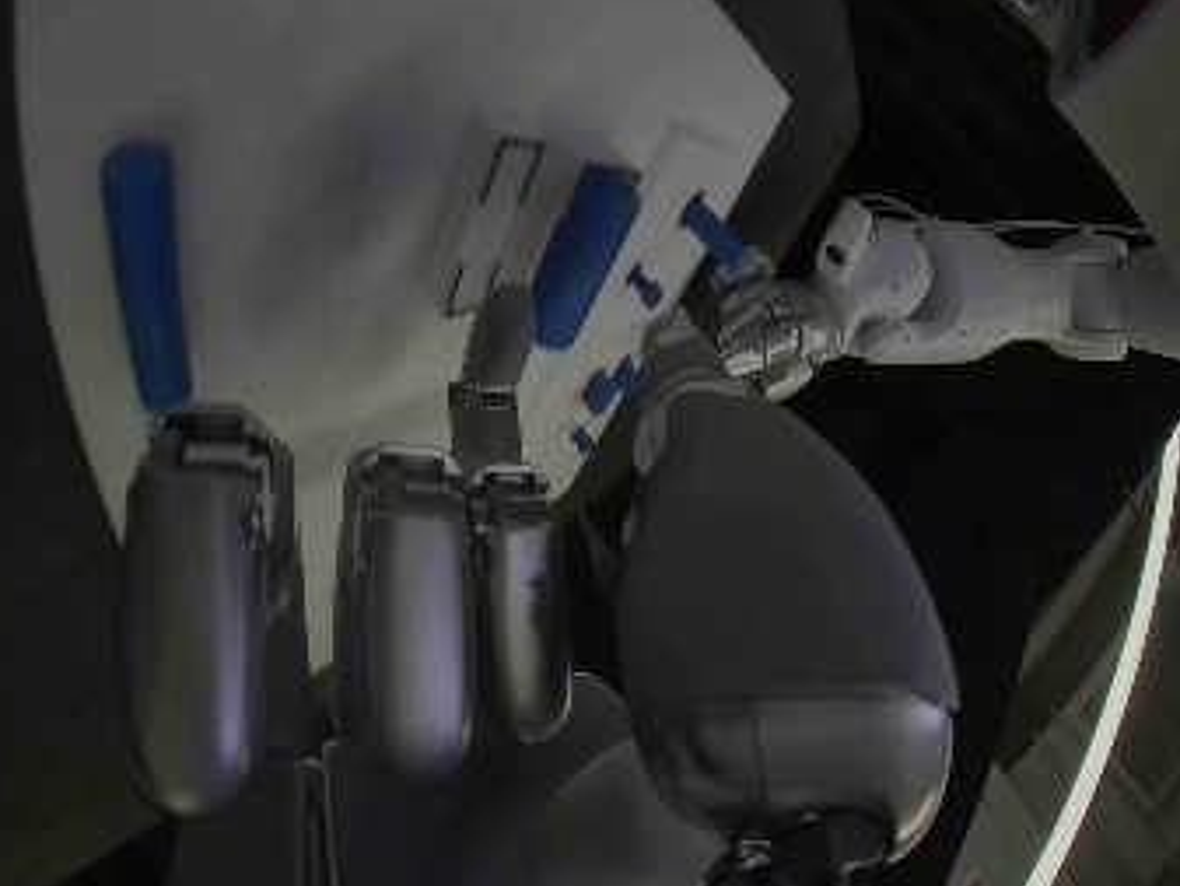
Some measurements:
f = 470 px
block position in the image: (582, 253)
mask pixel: Can't see any mask
